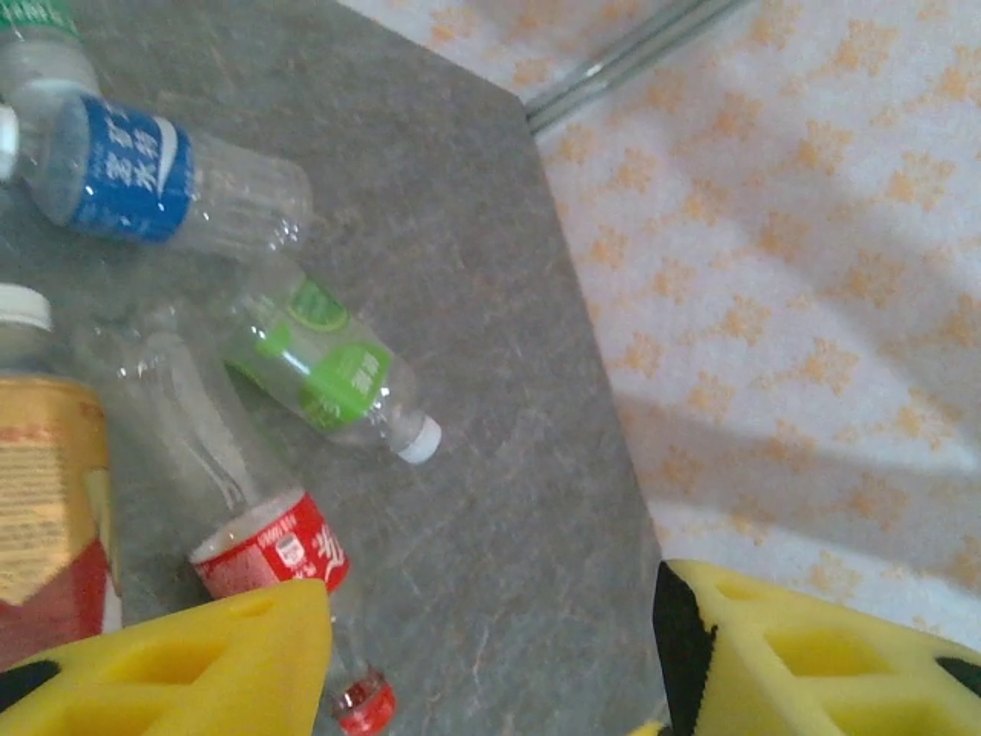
the red label at <295, 548> horizontal offset from tool tip	3.6 inches left
the green label at <314, 307> horizontal offset from tool tip	3.9 inches left
the red label at <295, 548> axial distance ahead of gripper	5.7 inches
